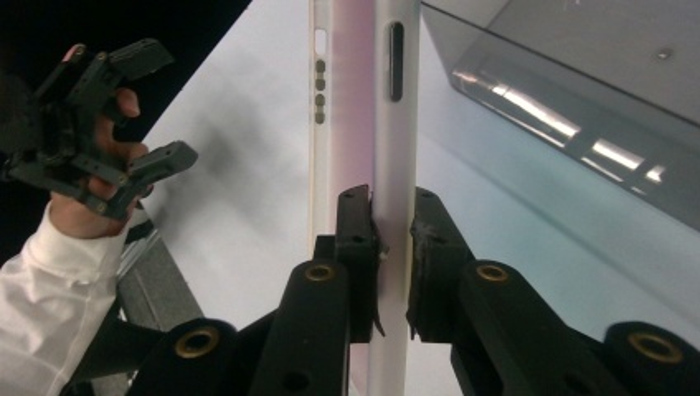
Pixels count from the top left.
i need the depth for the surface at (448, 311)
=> 0.078 metres
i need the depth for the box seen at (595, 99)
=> 0.232 metres
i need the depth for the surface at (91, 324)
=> 0.353 metres
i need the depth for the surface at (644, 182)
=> 0.209 metres
